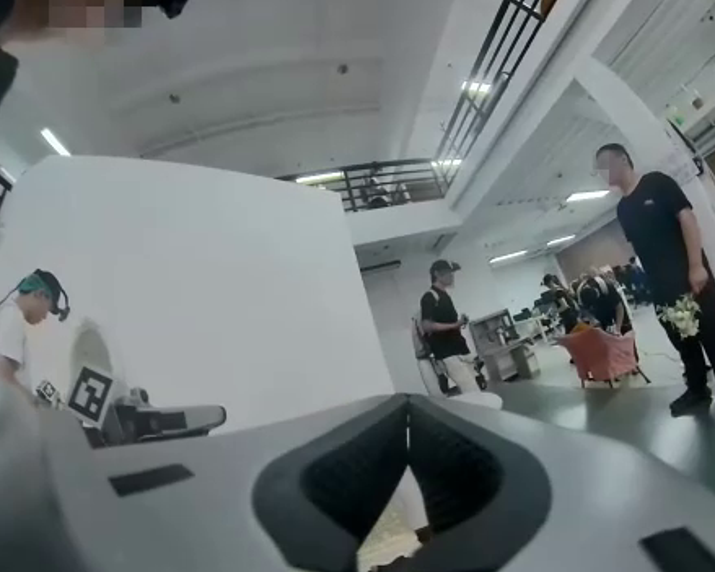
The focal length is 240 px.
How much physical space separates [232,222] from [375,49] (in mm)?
4988

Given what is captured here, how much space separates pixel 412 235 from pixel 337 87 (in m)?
4.049

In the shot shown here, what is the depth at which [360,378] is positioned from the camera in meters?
1.215

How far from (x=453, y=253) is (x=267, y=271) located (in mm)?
4125

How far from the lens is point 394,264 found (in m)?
3.860

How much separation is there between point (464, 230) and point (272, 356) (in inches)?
138.10

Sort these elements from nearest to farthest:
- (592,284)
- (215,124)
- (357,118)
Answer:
(592,284) → (215,124) → (357,118)

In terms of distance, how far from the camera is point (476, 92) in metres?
2.400

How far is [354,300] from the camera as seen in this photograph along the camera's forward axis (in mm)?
1333

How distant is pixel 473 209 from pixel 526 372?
9.924 feet

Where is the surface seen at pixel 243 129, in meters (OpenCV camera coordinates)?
(-2.763, -3.530, 4.993)

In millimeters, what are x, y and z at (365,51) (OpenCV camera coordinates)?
(-48, -4651, 3753)

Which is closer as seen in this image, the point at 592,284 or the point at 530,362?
the point at 592,284

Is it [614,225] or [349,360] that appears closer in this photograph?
[349,360]

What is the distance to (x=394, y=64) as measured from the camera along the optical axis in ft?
12.671

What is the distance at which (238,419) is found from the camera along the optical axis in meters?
1.130

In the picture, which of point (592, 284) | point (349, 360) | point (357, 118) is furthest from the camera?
point (357, 118)

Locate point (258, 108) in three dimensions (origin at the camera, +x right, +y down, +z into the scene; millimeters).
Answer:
(-2318, -3800, 4603)

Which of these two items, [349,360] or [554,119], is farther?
[554,119]

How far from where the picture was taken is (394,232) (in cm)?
314.2

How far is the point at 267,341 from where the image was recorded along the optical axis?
1252 mm

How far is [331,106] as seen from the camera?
194.10 inches

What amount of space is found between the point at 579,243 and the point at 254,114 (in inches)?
334.18
